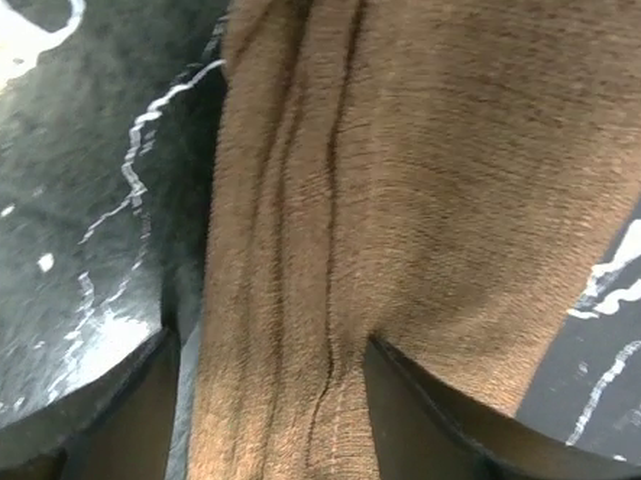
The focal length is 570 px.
- Roughly how much farther back than the spot at pixel (x=112, y=318) is the spot at pixel (x=580, y=414), in centimeters?
- approximately 4 centimeters
- Distance, the spot at pixel (x=258, y=470) to the spot at pixel (x=272, y=402), in centimeters?
- approximately 3 centimeters
- How far is the spot at pixel (x=113, y=271) from where the picture was taken, in centimeters?
- approximately 13 centimeters
- Camera-to-spot at pixel (x=211, y=36) range, in centimeters?
- approximately 11 centimeters
- How far off is the spot at pixel (x=258, y=470) from whoever took this picture, in centimeters?
- approximately 16 centimeters
- How far into the scene is the spot at pixel (x=272, y=402), counting from the camera, in centimeters?
- approximately 15 centimeters
- The spot at pixel (x=300, y=380) is how far from the camera, in centimeters?
- approximately 15 centimeters
